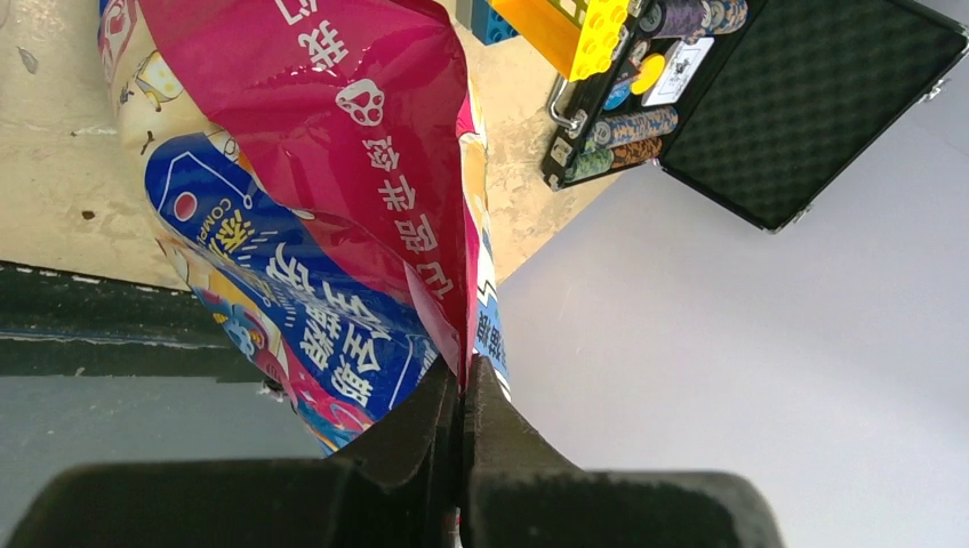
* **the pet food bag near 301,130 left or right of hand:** Left
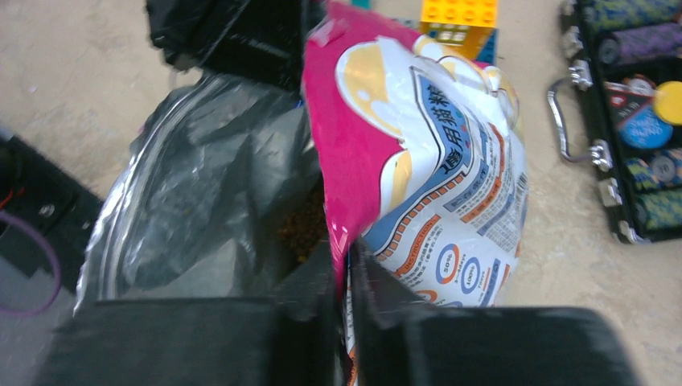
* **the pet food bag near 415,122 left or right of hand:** Right
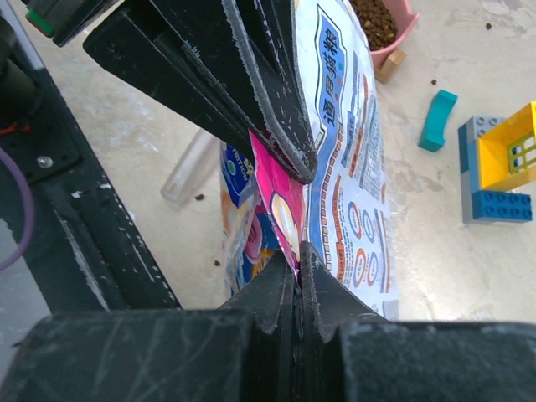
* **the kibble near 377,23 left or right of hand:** Right
